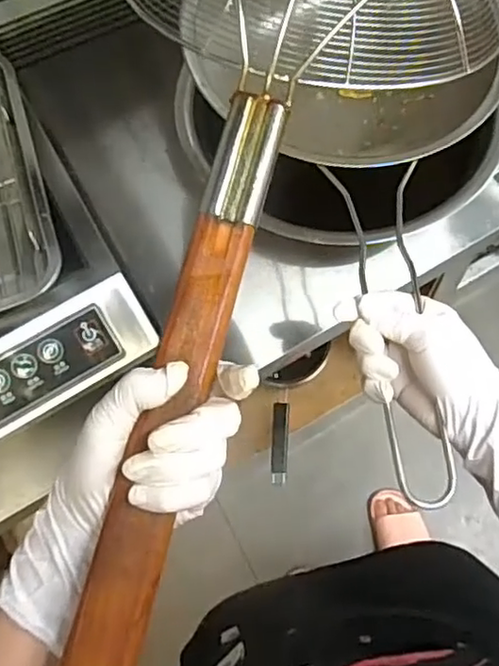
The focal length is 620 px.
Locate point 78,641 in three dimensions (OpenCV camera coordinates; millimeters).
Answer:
(-80, 144, 315)

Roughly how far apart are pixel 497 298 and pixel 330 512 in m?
0.599

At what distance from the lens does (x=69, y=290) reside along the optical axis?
612 mm

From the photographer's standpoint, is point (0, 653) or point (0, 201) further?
point (0, 201)

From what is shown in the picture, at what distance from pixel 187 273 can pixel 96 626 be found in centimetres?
17.9

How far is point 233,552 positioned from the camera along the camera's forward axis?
1.328 m

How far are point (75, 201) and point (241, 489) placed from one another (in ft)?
2.743

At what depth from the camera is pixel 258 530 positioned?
4.312 feet

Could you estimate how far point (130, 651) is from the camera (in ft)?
1.047

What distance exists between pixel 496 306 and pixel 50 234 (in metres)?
1.079

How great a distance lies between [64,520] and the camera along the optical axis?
34.9 centimetres

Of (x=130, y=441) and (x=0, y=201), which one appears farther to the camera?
(x=0, y=201)

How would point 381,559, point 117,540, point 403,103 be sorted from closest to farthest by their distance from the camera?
point 117,540
point 403,103
point 381,559

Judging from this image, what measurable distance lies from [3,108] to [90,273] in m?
0.229

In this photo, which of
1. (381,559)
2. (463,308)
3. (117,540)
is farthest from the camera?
(463,308)

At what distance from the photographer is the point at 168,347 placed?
339 millimetres

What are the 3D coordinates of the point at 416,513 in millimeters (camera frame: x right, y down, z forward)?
(346, 365, 1304)

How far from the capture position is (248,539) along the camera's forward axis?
4.325ft

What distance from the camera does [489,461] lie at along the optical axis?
0.402 metres

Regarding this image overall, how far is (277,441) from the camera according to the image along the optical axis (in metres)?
1.201

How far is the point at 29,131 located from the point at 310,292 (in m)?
0.443

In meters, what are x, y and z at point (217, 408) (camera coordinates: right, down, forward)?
(-0.016, 0.038, 0.328)

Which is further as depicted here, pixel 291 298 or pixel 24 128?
pixel 291 298
